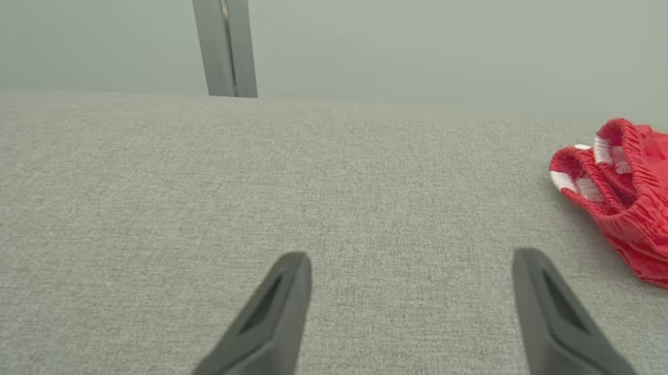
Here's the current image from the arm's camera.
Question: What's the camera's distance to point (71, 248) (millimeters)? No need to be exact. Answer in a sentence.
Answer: The photo places point (71, 248) at a depth of 281 mm.

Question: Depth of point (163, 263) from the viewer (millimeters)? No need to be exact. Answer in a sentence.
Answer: The distance from the camera to point (163, 263) is 271 mm.

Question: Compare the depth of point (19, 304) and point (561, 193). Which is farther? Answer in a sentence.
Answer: In this photo, of point (19, 304) and point (561, 193), the more distant one is point (561, 193).

